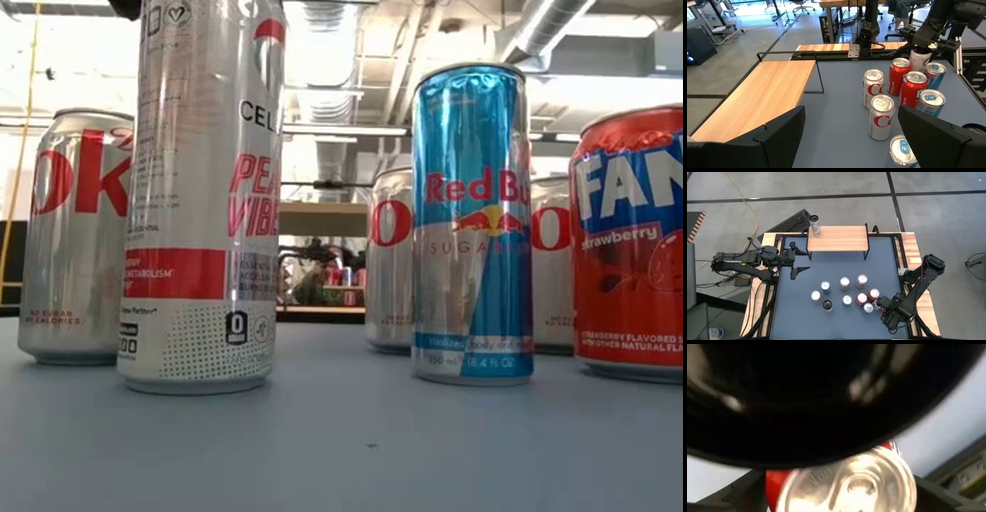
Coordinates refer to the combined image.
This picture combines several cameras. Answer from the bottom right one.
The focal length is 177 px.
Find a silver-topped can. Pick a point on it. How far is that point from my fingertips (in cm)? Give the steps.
Where the fingertips would meet: at (833, 473), depth ≈ 10.9 cm
Silver-topped can: at (844, 497), depth ≈ 8.0 cm
Ahead = object depth - fingertip depth = 8.0 - 10.9 = -2.9 cm
Right of the fingertips ≈ 0.2 cm
Down from the fingertips ≈ 0.6 cm
Distance = sqrt(ahead^2 + right^2 + down^2) = sqrt((-2.9)^2 + 0.2^2 + 0.6^2) = 3.0 cm
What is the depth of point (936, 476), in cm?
17.3
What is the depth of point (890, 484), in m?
0.077
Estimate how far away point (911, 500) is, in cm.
7.4
